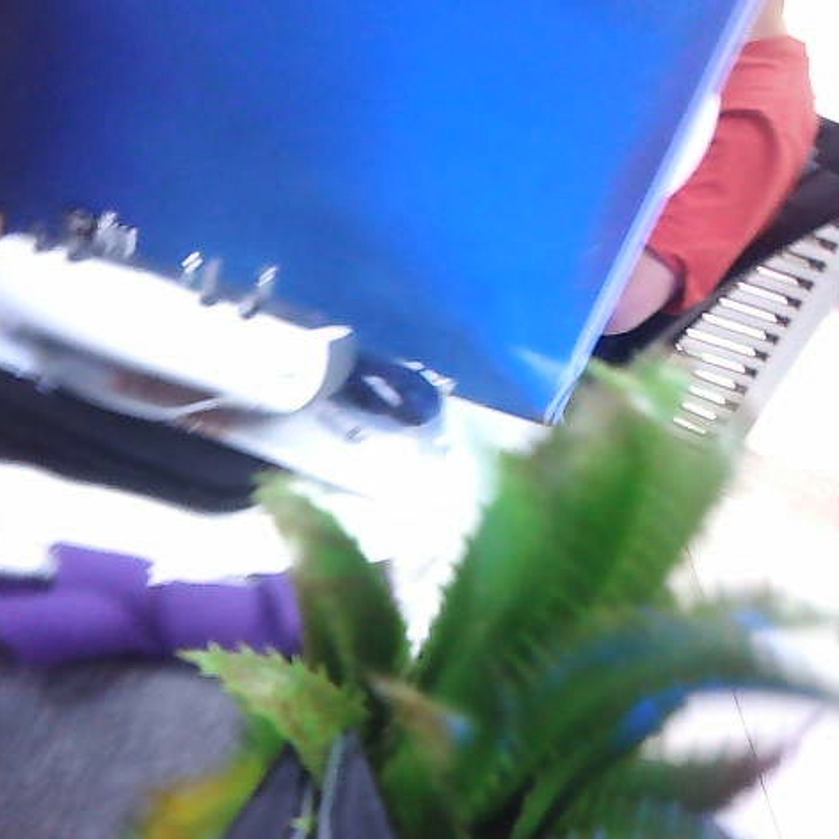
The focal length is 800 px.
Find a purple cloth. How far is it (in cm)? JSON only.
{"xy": [98, 608], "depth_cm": 28.4}
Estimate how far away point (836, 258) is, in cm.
219.8
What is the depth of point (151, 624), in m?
0.31
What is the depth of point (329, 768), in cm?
8.5
